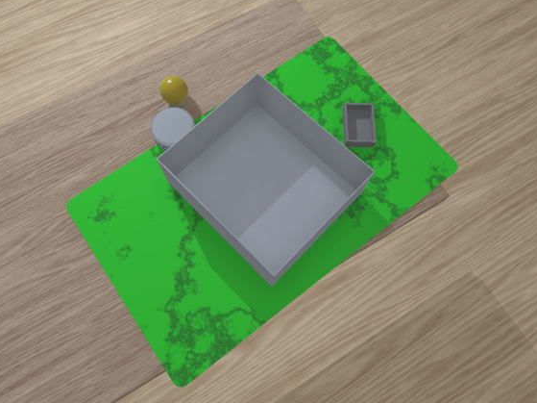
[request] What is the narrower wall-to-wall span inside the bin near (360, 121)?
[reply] 5 cm
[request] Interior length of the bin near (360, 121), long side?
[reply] 8 cm
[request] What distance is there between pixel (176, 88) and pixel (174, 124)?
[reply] 7 cm
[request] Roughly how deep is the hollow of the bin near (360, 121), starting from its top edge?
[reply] 2 cm
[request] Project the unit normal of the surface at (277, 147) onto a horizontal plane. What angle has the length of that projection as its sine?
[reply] 0 degrees
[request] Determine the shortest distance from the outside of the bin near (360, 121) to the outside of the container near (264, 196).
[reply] 5 cm
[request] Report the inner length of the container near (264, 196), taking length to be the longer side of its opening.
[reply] 27 cm
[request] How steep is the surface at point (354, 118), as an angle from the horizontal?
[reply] 0 degrees
